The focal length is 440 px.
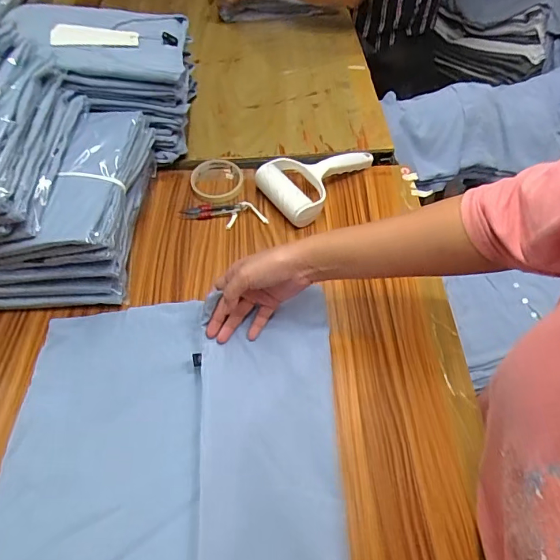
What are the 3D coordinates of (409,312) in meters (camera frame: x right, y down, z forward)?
(0.167, 0.042, 0.564)

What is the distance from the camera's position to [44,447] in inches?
18.06

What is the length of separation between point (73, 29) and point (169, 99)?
0.589ft

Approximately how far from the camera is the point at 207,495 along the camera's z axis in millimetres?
420

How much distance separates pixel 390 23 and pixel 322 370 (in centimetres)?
88.5

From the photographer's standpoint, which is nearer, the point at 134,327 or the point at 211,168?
the point at 134,327

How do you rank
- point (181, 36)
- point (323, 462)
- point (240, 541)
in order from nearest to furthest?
point (240, 541)
point (323, 462)
point (181, 36)

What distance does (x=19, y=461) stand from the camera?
45.1cm

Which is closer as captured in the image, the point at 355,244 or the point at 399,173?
the point at 355,244

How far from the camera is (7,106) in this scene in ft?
1.526

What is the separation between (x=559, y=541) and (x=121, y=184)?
531 millimetres

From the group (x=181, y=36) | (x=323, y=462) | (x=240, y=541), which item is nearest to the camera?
(x=240, y=541)

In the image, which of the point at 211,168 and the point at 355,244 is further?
the point at 211,168

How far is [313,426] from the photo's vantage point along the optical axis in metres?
0.468

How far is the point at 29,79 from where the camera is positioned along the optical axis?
508mm

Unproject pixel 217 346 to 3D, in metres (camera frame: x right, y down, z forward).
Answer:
(-0.073, 0.078, 0.511)

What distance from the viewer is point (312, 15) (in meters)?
1.003

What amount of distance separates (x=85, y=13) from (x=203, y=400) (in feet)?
2.063

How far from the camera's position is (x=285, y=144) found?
29.19 inches

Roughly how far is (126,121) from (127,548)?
524mm

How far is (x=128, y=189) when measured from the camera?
22.09 inches

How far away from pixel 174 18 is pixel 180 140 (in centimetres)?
21.0

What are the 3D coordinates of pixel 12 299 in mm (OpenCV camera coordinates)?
(-337, 25, 548)
